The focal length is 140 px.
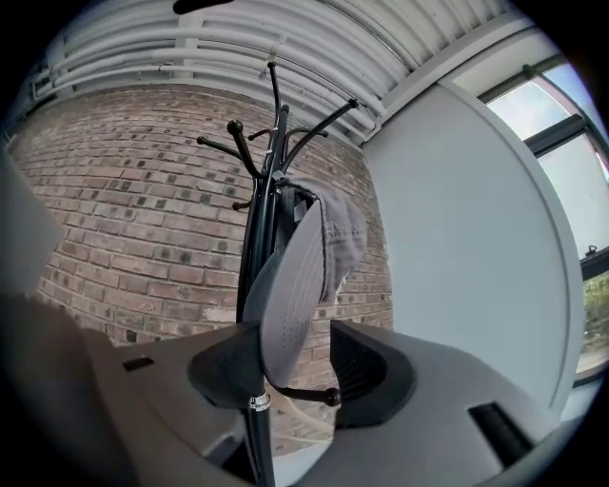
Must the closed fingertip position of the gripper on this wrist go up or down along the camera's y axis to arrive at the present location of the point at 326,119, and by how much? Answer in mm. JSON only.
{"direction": "up", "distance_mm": 309}

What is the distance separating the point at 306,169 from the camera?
831mm

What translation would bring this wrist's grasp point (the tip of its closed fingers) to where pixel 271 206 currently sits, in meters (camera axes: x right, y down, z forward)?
(-0.050, -0.129, 0.149)

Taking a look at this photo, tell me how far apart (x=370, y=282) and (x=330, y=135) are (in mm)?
1345

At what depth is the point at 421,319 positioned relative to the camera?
2.452 feet

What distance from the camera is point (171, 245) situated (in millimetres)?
400

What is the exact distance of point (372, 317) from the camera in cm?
78.0

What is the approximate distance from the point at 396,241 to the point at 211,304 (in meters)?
1.220

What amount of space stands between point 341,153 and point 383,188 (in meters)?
0.502

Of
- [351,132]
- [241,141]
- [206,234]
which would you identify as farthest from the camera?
[351,132]

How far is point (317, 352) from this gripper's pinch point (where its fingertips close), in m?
0.610

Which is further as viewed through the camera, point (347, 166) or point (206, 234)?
point (347, 166)

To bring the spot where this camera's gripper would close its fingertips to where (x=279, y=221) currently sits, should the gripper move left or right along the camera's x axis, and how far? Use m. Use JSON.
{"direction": "left", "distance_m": 0.036}

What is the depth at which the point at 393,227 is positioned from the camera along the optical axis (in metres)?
1.046

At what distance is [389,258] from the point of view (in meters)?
1.029

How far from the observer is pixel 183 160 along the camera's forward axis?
1.561ft

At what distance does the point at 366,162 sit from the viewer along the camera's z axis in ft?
4.464

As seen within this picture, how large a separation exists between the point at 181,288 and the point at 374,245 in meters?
1.092

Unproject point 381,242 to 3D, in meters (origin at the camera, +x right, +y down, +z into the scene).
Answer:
(0.601, -0.048, 1.025)

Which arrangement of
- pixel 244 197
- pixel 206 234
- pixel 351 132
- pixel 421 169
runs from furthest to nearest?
pixel 351 132 → pixel 421 169 → pixel 244 197 → pixel 206 234

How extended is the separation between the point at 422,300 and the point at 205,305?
1198 millimetres

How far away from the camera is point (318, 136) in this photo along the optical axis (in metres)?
1.040

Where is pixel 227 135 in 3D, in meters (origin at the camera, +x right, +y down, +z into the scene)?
(-0.409, -0.619, 0.619)

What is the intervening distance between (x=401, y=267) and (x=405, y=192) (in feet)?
2.016

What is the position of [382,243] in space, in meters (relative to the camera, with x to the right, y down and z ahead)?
(0.610, -0.033, 1.027)

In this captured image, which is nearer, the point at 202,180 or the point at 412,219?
the point at 202,180

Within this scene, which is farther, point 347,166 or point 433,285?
point 347,166
